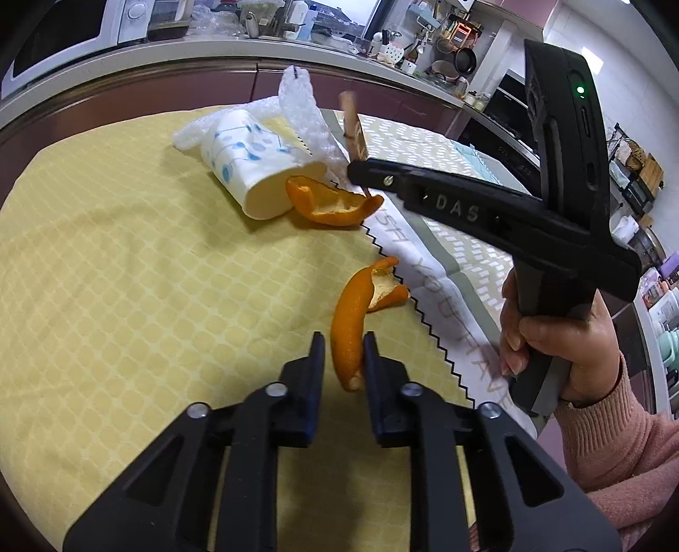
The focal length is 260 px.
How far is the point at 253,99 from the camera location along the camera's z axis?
19.82 inches

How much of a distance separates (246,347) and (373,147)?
295 mm

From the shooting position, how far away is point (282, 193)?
156 millimetres

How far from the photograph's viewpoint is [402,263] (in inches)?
7.43

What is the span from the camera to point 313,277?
152 millimetres

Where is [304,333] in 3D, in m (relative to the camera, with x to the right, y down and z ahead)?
(-0.019, 0.030, 0.129)

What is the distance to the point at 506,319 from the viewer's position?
124mm

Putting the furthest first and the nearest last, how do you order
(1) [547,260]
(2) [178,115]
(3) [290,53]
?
1. (3) [290,53]
2. (2) [178,115]
3. (1) [547,260]

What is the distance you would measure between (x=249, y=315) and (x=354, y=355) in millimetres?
56

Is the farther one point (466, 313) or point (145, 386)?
point (466, 313)

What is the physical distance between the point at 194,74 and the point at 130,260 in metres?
0.50

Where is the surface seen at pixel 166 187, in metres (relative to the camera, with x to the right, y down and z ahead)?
(-0.130, -0.065, 0.153)

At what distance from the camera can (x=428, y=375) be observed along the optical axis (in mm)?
138

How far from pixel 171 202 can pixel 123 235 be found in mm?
42

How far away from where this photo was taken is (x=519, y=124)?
4.446ft

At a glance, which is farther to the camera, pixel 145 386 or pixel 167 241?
pixel 167 241

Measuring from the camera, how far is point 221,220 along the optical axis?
0.15m
